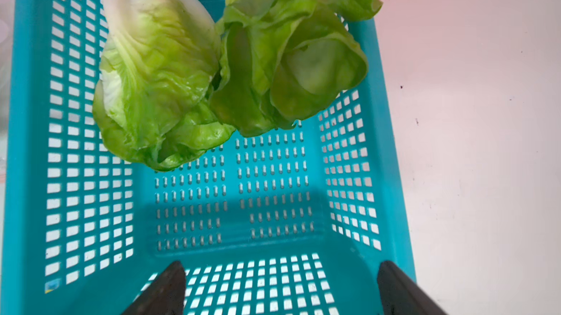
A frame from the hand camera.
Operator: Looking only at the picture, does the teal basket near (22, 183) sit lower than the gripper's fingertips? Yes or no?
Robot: No.
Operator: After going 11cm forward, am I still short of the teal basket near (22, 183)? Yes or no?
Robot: no
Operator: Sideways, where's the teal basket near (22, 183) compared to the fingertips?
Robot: From here, 17.8cm left.
